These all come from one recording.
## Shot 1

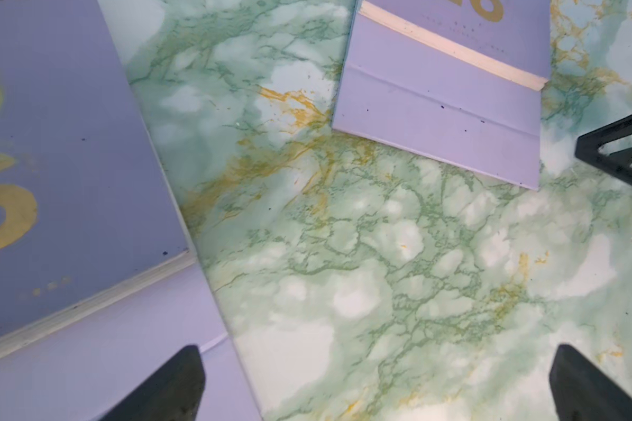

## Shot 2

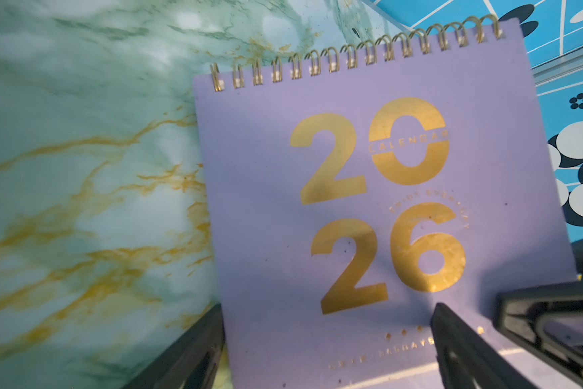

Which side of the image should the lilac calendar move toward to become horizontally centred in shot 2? Left
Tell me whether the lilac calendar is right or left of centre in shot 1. Right
